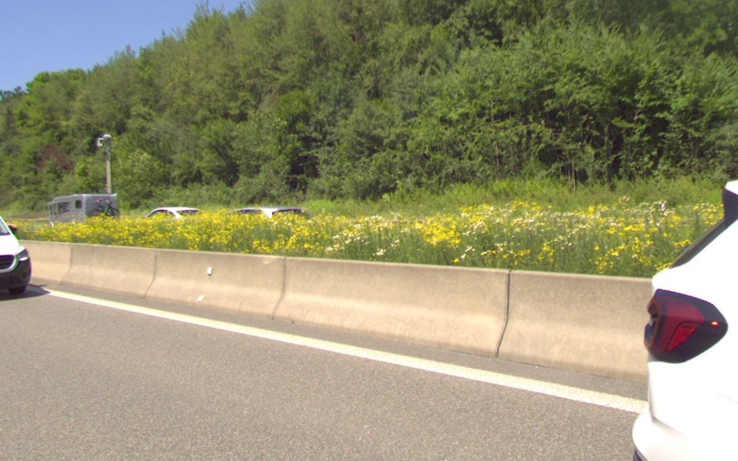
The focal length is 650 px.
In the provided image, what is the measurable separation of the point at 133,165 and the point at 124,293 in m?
60.0

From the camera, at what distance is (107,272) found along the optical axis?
12363 mm

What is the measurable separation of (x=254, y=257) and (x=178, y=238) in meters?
3.17

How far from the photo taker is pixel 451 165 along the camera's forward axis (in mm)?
42420

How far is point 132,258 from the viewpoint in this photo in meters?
11.7

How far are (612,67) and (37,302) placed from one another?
28.3m

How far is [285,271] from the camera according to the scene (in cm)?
873

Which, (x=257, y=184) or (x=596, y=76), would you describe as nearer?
(x=596, y=76)

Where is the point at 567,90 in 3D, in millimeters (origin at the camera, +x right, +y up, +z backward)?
(10672, 7318, -34052)

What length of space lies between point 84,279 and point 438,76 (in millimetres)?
39891

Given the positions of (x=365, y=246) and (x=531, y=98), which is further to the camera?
(x=531, y=98)

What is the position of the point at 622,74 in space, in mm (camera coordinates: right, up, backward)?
(12781, 7647, -31757)

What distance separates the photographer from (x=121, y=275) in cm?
1194

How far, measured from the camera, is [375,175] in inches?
1629

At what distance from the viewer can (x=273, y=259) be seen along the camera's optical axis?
8.94 meters

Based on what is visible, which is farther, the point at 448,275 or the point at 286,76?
the point at 286,76

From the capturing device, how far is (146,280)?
11.3 metres

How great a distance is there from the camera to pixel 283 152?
182ft

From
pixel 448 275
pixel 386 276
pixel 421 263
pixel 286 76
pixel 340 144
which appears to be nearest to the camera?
pixel 448 275

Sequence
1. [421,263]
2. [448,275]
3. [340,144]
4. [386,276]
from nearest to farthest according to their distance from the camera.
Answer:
[448,275] < [386,276] < [421,263] < [340,144]

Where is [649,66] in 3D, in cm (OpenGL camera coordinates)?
(1428, 811, -3193)

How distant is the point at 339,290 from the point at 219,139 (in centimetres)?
5545

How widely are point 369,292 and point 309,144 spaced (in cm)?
4474
